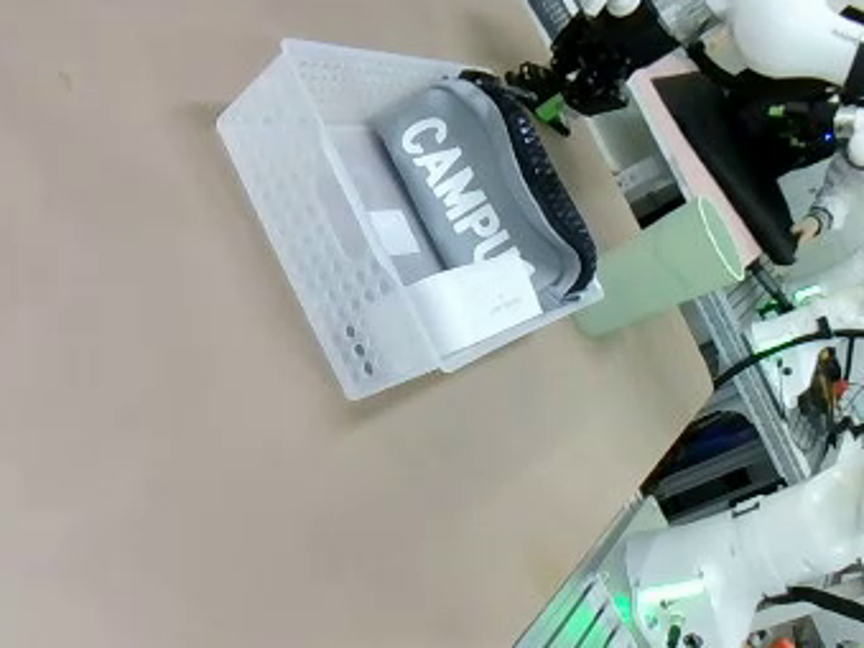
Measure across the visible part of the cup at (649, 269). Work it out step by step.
True size ≈ 7.2 cm
Opposite edges: (637, 237), (666, 310)
Size in pixels = √((666 - 637)² + (310 - 237)²) = 79 px
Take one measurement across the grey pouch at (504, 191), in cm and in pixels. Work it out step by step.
True size ≈ 10.5 cm
Opposite edges: (425, 231), (551, 168)
Size in pixels = √((551 - 425)² + (231 - 168)²) = 141 px
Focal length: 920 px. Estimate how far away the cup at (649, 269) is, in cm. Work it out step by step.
Distance = focal length · true size / size in pixels = 920 · 7.2 / 79 = 83.8 cm
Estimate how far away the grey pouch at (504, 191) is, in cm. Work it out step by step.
Distance = focal length · true size / size in pixels = 920 · 10.5 / 141 = 68.5 cm
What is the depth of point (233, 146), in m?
0.528
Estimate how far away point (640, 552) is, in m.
1.058
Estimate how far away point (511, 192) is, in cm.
68.2
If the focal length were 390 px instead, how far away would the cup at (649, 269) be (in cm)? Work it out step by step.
Distance = focal length · true size / size in pixels = 390 · 7.2 / 79 = 35.5 cm
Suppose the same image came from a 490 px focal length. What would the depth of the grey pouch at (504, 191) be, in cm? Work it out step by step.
Distance = focal length · true size / size in pixels = 490 · 10.5 / 141 = 36.5 cm
